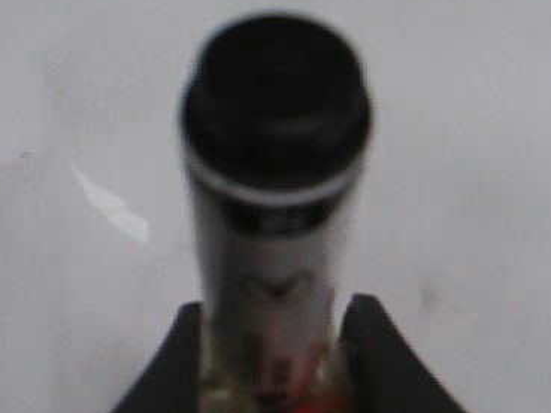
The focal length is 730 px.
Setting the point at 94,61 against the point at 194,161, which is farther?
the point at 94,61

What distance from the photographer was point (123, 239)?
0.20 metres

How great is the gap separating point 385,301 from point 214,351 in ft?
0.28

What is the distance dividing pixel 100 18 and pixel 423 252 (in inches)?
4.56

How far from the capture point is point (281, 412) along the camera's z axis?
0.09m

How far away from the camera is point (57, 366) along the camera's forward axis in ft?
0.64

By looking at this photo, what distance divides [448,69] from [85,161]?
102mm

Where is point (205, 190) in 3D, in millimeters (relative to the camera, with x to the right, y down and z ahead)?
(-7, -2, 72)

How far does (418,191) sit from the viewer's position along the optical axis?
0.18 metres

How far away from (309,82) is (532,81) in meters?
0.13

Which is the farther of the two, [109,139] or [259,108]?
[109,139]

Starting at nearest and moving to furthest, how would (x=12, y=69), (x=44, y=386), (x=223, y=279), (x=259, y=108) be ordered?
(x=259, y=108) → (x=223, y=279) → (x=44, y=386) → (x=12, y=69)

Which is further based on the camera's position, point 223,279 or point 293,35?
point 223,279

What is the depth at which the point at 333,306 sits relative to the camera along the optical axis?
0.18 metres

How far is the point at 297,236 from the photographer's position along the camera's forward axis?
7.6cm

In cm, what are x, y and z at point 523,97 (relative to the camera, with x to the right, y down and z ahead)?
(5.9, -2.6, 17.5)

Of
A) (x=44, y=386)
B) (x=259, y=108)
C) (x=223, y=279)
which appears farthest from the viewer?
(x=44, y=386)

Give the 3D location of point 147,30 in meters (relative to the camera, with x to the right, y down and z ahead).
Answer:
(-0.037, -0.051, 0.208)

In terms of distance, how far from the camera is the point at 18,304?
0.20 m

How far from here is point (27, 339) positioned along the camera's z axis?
0.656 feet

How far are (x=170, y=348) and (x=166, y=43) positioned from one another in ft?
0.41

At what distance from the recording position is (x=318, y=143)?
61mm

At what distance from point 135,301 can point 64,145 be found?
2.00 inches
